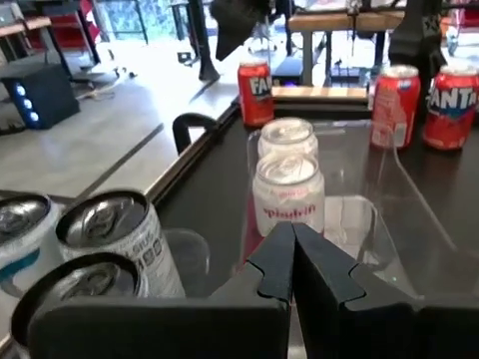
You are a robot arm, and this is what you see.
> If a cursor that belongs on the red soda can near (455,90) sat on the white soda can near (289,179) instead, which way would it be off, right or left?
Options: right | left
left
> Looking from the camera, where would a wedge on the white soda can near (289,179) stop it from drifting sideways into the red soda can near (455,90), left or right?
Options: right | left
right
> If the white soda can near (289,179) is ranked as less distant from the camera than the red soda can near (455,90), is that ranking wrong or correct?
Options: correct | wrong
correct
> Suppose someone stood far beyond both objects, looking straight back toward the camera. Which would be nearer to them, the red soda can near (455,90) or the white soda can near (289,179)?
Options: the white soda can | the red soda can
the red soda can
